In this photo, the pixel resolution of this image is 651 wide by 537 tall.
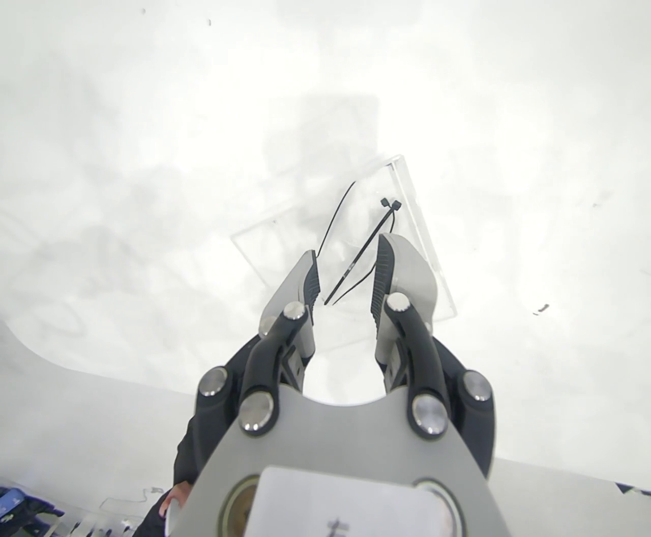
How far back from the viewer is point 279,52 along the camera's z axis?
0.378ft

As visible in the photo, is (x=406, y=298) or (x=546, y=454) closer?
(x=406, y=298)

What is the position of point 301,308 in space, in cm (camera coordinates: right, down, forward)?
(-1.7, 2.2, 8.7)

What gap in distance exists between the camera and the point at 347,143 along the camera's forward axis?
13.2cm

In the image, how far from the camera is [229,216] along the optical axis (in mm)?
160

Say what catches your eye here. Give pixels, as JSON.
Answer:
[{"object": "clear plate", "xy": [422, 244]}, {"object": "zip tie", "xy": [366, 242]}]

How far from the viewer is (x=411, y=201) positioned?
5.62 inches

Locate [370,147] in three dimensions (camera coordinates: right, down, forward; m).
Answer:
(0.015, -0.060, 0.131)

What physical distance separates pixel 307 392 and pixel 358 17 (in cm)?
30.1

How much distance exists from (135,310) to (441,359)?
0.871ft

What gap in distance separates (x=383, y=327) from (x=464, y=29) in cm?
13.9

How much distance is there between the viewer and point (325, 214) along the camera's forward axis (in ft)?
0.499

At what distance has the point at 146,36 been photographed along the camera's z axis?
11.7 centimetres

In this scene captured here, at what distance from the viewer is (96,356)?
0.814 feet

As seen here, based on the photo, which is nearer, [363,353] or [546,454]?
[363,353]

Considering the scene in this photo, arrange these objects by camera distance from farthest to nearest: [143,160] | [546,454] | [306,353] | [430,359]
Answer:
[546,454], [143,160], [306,353], [430,359]

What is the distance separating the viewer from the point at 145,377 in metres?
0.259

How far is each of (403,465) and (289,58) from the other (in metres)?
0.166
